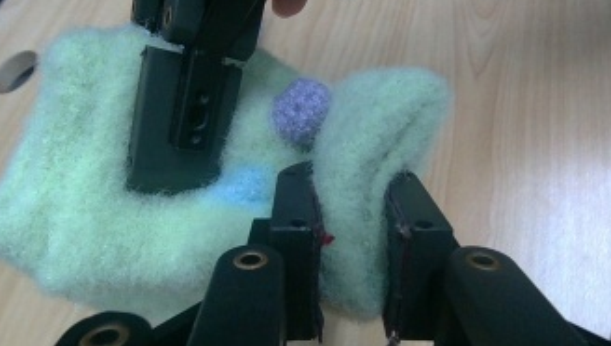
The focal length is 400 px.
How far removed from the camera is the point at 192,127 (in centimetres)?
9.3

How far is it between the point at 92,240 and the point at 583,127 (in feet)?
0.750

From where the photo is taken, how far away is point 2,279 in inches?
10.18

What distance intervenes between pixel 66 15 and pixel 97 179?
381mm

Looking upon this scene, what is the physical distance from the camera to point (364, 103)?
0.302 feet

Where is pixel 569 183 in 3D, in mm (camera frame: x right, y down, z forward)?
(129, 5, 197)

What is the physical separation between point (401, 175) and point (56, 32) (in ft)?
1.317

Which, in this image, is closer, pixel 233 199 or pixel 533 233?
pixel 233 199

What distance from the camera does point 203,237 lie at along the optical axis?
87 millimetres

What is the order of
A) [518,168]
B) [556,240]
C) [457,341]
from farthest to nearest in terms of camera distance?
[518,168], [556,240], [457,341]

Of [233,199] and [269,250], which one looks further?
[233,199]

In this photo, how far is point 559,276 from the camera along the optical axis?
0.179 metres

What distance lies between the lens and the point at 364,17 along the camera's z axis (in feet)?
0.925

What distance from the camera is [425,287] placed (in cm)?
7.3

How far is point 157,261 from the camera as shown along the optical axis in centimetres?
8.4

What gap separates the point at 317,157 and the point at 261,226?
0.076 ft

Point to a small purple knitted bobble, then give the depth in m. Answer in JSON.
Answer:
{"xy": [302, 116], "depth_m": 0.098}

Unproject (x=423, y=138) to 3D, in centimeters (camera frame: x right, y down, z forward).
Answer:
(2.8, -0.8, 9.4)
